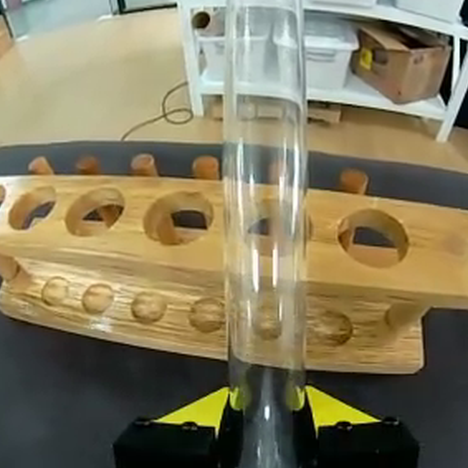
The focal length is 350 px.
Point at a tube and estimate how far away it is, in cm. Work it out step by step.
Position in the image: (263, 114)
Endpoints: (225, 260), (303, 260)
Size in the image = 303 - 225 = 78 px
Physical size: about 2.0 cm
Depth = focal length * physical size / size in the image = 350 * 2.0 / 78 = 9.0 cm
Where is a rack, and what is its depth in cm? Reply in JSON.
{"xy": [191, 4], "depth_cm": 99.7}
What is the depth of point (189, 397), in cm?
15.4
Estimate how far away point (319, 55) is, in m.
1.171
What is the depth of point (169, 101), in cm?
157.5
